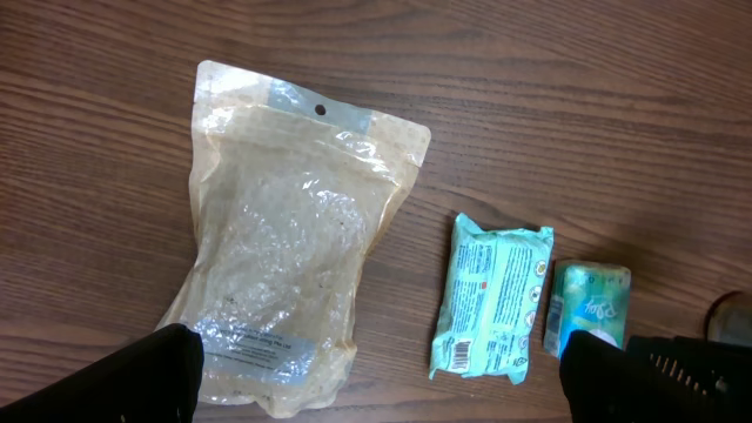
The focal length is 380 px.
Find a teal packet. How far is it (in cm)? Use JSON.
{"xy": [499, 257], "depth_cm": 27.5}
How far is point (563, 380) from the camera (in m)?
0.10
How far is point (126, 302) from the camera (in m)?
0.27
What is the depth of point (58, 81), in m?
0.25
